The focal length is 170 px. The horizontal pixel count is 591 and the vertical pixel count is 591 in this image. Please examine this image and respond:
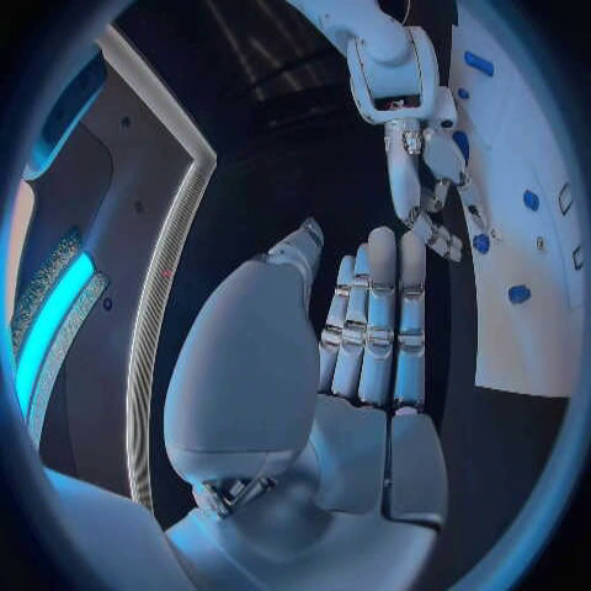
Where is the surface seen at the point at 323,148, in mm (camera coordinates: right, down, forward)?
(155, -728, 875)

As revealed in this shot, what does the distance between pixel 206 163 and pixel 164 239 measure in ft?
2.32

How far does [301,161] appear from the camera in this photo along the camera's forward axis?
89.5 cm

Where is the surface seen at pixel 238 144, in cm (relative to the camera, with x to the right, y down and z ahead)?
(-57.4, -115.2, 128.6)

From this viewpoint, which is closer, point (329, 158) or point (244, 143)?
point (329, 158)

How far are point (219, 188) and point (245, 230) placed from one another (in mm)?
560

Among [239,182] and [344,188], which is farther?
[239,182]

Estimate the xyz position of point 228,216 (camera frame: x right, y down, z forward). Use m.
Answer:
(-0.445, -0.403, 0.963)

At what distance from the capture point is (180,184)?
1.03 metres

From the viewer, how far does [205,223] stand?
1035 millimetres

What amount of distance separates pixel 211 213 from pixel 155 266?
496 mm

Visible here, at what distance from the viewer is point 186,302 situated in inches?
34.11

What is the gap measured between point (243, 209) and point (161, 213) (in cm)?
66.4

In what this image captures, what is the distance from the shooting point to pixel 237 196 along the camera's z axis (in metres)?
1.00

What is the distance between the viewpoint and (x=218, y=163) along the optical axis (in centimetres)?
130.8

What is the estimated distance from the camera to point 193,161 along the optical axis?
1.11 metres

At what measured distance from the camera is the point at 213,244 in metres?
0.93

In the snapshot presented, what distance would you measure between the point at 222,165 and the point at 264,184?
2.283 feet

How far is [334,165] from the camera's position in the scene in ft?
2.62

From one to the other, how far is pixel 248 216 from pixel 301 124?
2.574 ft
